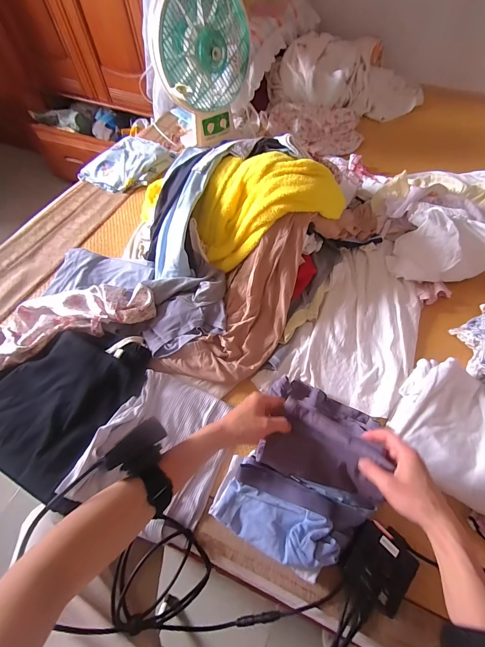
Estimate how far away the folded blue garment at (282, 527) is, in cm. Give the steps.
Opposite edges: (225, 475), (334, 562)
Real span ≈ 20.7 cm
Span in pixels = √((334 - 225)² + (562 - 475)²) = 139 px
Focal length ≈ 290 px
Depth = focal length × real span / span in pixels = 290 × 20.7 / 139 = 43.2 cm
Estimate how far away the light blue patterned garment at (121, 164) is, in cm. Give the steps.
Opposite edges: (78, 178), (176, 155)
Real span ≈ 31.6 cm
Span in pixels = √((176 - 78)² + (178 - 155)²) = 101 px
Depth = focal length × real span / span in pixels = 290 × 31.6 / 101 = 90.7 cm
